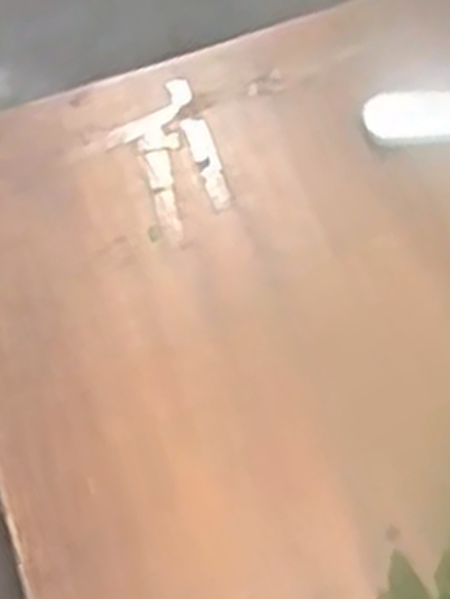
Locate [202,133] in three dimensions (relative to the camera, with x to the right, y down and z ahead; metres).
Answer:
(-0.014, -0.108, 0.752)

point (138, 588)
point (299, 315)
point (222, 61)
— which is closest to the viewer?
point (138, 588)

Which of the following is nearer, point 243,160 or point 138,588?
point 138,588

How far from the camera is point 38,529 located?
0.64 m

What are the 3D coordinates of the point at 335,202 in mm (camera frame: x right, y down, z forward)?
(70, -61, 728)

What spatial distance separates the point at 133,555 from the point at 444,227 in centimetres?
26.5

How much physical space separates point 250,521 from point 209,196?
211 mm

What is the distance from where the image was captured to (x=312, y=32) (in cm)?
79.7

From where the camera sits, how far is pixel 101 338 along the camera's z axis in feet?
2.28

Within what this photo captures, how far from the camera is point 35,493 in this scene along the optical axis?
648 millimetres

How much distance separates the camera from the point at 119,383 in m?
0.68

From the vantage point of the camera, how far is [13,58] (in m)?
1.72

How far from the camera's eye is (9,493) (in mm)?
649

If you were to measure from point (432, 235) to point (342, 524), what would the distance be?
18.8 centimetres

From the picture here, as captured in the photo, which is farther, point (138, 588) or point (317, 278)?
point (317, 278)

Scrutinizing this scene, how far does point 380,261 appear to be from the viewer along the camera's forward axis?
2.296ft

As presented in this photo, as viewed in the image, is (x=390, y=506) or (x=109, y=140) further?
(x=109, y=140)

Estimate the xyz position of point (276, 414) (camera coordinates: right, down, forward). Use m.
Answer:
(0.030, 0.065, 0.662)

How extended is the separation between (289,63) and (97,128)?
0.450 ft

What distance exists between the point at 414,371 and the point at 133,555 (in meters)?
0.18

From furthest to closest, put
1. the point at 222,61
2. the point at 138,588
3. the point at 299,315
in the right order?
the point at 222,61 > the point at 299,315 > the point at 138,588

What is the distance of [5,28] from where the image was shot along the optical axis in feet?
5.65

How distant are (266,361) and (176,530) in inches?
4.31
